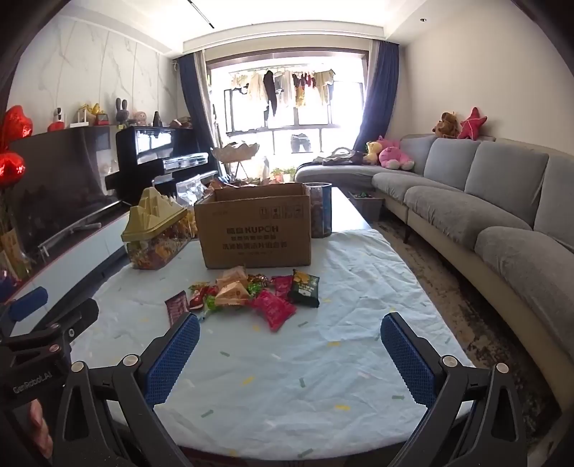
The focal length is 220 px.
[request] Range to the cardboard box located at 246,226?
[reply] 42.0 cm
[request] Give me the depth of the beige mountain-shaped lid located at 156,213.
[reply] 48.6 cm
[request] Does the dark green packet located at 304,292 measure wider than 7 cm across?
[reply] no
